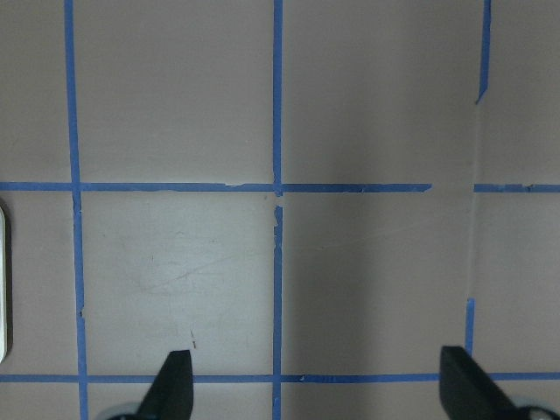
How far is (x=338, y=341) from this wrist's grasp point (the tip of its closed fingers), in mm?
362

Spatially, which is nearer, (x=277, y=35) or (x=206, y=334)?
(x=277, y=35)

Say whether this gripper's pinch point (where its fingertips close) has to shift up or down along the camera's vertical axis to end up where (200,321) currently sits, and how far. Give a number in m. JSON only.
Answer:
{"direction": "down", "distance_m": 0.077}

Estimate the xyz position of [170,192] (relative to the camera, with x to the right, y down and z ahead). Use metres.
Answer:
(-0.133, -0.022, 0.481)

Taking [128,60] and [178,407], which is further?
[128,60]

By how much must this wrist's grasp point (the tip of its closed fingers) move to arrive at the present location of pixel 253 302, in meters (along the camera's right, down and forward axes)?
(-0.048, 0.053, 0.336)

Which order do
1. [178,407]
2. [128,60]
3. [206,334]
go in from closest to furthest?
[178,407]
[128,60]
[206,334]

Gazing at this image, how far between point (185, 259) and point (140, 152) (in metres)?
0.137

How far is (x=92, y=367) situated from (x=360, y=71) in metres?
0.482

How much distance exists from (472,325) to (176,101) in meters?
0.451

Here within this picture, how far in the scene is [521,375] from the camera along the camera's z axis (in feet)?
1.681

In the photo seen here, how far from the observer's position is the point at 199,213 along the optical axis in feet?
1.589

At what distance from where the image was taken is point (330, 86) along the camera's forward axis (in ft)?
1.552

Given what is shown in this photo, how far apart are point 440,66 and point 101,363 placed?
0.542m

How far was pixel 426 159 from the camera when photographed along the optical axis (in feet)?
1.586

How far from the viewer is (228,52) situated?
0.467 meters

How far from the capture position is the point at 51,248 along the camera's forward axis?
1.589 ft

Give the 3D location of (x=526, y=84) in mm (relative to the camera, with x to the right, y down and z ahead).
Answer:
(288, -150, 477)

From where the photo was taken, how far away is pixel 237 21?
1.521 feet

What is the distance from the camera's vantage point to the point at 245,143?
0.477 meters

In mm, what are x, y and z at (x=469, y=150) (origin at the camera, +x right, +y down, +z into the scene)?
(223, -72, 483)

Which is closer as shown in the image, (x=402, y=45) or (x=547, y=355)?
(x=402, y=45)

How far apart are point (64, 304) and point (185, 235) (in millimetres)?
171

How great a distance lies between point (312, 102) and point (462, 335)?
340 millimetres

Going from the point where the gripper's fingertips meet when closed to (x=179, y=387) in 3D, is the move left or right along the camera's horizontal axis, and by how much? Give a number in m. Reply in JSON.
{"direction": "left", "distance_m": 0.045}

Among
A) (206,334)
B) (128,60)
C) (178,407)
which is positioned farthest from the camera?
(206,334)

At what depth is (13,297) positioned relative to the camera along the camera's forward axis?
0.489 meters
